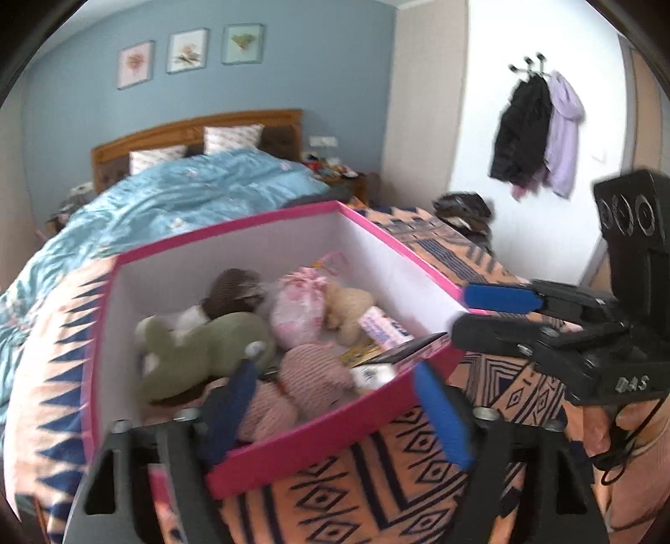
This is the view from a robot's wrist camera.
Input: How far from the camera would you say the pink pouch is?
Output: 0.251 m
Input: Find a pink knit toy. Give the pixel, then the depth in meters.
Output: (310, 376), 0.184 m
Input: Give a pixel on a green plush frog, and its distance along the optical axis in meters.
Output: (201, 347), 0.177 m
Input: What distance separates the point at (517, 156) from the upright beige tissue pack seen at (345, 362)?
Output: no upright beige tissue pack in view
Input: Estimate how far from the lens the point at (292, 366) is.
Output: 0.191 m
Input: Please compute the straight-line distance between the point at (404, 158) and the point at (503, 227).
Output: 1.049 m
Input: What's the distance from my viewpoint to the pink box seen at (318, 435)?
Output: 0.128 m
